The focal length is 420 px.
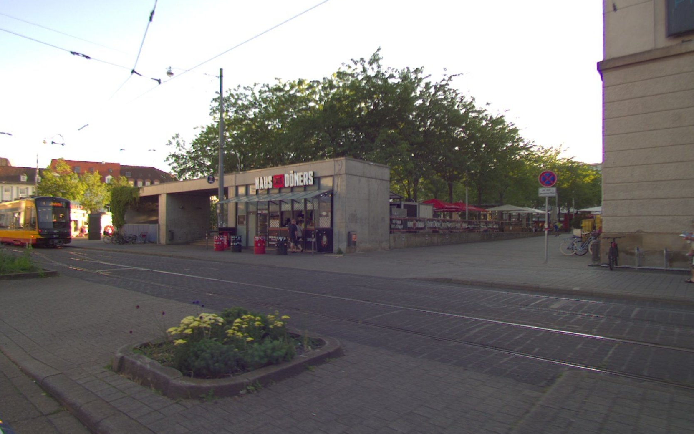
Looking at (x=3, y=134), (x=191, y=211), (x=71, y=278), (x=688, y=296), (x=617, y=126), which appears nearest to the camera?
(x=688, y=296)

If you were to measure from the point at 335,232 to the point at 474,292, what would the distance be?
12261 mm

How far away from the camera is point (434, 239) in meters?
27.8

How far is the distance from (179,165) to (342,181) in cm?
2497

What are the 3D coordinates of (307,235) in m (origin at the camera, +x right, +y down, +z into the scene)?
(-2.16, 0.96, 22.34)

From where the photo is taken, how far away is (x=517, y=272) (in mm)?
12088

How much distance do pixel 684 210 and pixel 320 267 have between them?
1153 cm

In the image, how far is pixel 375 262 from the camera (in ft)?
53.2

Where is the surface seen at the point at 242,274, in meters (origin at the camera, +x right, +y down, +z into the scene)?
(-3.07, 1.65, 12.08)

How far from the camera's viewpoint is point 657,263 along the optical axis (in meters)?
13.8

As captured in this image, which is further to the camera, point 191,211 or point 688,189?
point 191,211

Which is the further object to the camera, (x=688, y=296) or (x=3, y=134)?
(x=3, y=134)

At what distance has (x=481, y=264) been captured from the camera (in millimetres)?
15268

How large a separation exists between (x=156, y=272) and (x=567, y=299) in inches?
446

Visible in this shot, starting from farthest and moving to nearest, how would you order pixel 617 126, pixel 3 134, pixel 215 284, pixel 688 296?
pixel 3 134 → pixel 617 126 → pixel 215 284 → pixel 688 296

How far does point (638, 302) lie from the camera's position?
795 cm

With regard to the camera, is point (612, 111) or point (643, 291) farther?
point (612, 111)

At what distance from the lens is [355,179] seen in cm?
2133

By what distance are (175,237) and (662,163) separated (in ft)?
100

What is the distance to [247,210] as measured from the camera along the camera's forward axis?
2563cm

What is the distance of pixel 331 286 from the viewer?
9857 millimetres

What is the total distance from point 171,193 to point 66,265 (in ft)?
56.3

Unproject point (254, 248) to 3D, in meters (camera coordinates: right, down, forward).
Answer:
(-5.62, 1.89, 25.07)
